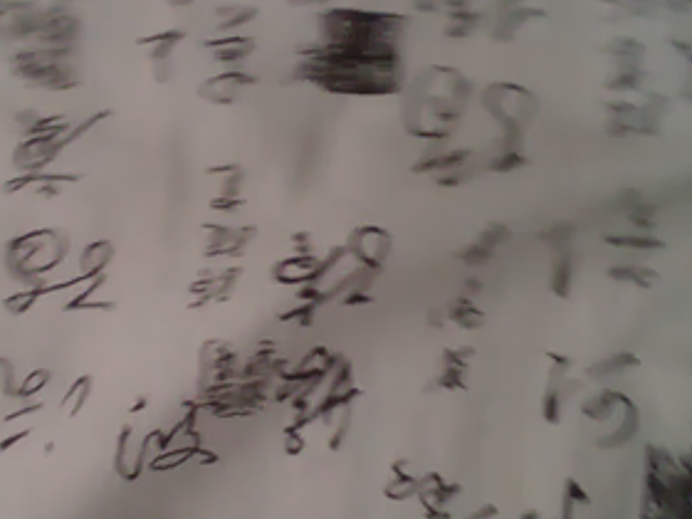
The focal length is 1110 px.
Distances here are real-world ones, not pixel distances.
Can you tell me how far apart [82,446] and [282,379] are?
0.253ft

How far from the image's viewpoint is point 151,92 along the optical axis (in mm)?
404

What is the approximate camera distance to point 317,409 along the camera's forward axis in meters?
0.405

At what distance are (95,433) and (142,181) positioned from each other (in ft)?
0.307

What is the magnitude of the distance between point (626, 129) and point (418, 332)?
0.100 meters

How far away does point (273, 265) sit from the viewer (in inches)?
15.70

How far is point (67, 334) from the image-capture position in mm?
399

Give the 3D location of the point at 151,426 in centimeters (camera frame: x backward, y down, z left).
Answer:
(-39.8, 6.0, 7.0)

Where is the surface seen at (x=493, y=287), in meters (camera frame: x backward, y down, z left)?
(-0.408, 0.010, -0.052)

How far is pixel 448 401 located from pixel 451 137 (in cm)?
9.4

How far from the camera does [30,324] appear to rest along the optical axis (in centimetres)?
40.0

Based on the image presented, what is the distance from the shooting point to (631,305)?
41.1 centimetres

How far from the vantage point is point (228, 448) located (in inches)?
15.80

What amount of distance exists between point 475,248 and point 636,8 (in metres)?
0.098

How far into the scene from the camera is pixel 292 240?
1.310 ft

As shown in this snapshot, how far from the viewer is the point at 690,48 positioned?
40.6 centimetres

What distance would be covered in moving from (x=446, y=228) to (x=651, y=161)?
0.241 ft

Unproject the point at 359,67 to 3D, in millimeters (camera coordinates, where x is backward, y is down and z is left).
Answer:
(-406, -68, -4)
